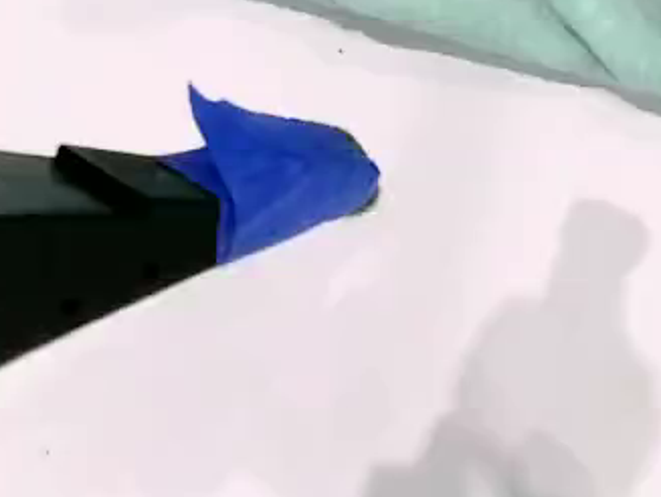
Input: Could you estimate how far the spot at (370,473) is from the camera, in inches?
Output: Its depth is about 7.0 inches.
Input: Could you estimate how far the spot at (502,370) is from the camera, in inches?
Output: Its depth is about 6.4 inches.
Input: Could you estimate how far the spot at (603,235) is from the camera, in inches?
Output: Its depth is about 6.0 inches.
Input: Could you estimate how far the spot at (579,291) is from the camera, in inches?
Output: Its depth is about 6.1 inches.
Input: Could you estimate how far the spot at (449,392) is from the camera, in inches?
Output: Its depth is about 6.6 inches.
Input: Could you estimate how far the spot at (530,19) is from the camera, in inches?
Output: Its depth is about 5.9 inches.
